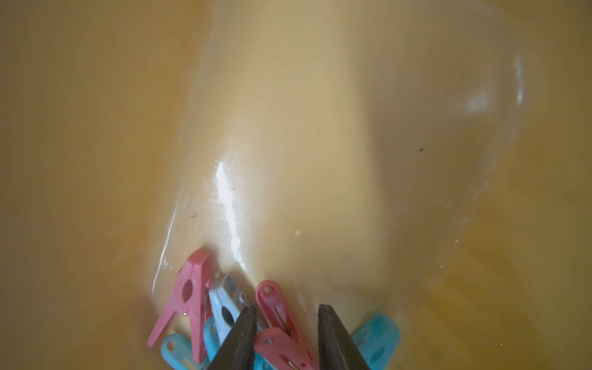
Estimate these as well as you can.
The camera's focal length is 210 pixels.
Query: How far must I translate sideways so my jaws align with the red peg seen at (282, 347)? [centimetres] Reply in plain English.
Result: Approximately 0.3cm to the left.
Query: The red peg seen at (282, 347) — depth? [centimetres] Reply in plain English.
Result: Around 9.5cm.
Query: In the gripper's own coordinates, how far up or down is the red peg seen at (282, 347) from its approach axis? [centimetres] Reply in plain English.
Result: Offset is 1.2cm down.
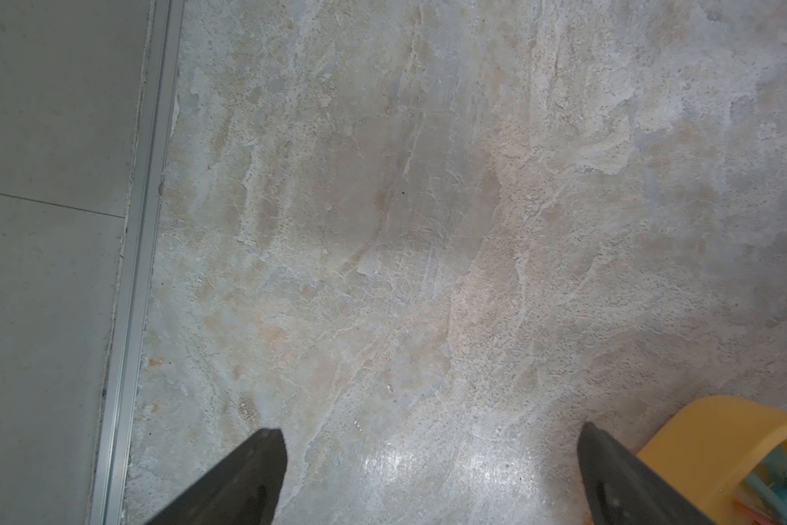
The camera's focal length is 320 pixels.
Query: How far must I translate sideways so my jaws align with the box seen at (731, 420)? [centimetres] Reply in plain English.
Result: Approximately 16.1cm to the right.
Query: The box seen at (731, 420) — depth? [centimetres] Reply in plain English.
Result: Around 17.3cm.
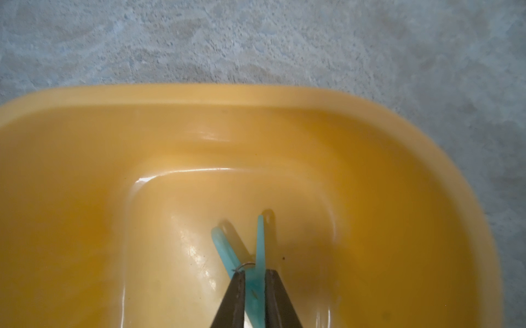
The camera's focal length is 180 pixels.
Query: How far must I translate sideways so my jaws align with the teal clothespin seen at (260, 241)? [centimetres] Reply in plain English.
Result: Approximately 0.2cm to the right.
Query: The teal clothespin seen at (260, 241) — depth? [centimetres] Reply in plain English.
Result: Around 10.7cm.
